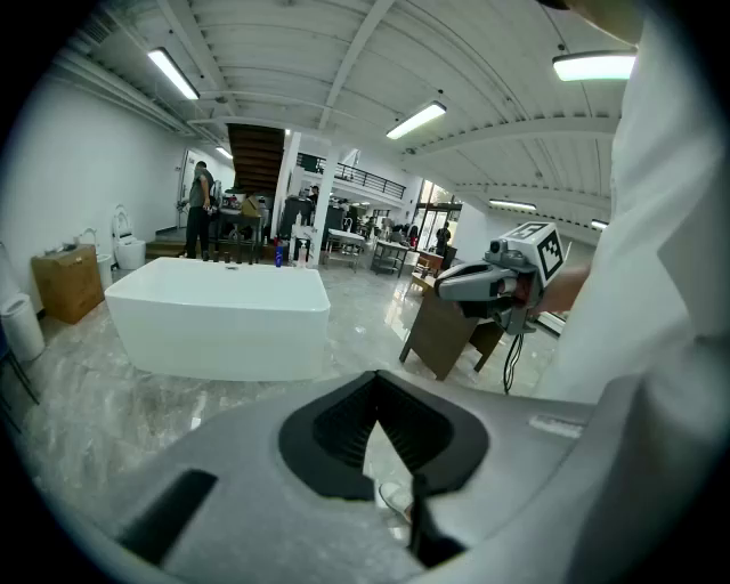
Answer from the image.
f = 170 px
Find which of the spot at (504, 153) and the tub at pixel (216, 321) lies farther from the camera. the spot at (504, 153)
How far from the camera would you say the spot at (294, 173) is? approx. 12.6 ft
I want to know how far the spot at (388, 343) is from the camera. approx. 5.9 ft
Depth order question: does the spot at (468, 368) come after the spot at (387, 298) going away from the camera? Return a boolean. false
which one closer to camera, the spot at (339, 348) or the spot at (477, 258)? the spot at (339, 348)
